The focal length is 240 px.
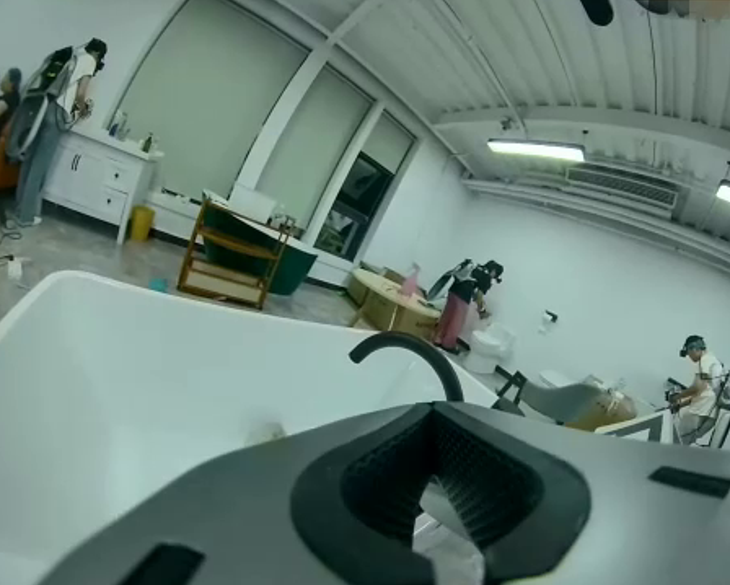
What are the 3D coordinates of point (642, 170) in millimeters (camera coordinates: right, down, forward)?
(2444, -1161, 1191)

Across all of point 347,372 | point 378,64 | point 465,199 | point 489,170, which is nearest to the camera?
point 347,372

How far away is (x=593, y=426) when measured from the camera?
134.1 centimetres

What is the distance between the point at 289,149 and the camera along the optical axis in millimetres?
2566

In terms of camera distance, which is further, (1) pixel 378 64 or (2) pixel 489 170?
(2) pixel 489 170

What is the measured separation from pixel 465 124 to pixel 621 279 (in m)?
2.652

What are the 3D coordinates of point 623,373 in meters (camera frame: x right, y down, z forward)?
(2.798, 0.967, 1.719)

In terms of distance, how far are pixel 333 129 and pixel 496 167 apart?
2.403 metres

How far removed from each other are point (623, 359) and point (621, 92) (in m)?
2.704

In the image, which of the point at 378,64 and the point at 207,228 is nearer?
the point at 207,228

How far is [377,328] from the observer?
2.775m

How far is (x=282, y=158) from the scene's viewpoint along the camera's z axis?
2.585m

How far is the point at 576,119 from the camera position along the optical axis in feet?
4.255

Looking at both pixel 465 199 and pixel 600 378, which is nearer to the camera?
pixel 600 378

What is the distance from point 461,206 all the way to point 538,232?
144.1 centimetres

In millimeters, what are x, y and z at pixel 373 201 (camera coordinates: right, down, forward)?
(94, -1264, 3318)

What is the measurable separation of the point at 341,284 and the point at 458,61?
2947 millimetres

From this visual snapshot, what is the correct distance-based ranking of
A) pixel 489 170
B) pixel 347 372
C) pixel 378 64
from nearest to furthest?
pixel 347 372
pixel 378 64
pixel 489 170

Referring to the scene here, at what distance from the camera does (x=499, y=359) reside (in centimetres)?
275.6

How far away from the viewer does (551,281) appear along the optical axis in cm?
256.4

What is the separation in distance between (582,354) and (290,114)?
4267 mm

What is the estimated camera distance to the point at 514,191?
2836mm

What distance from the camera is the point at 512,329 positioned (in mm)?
2884
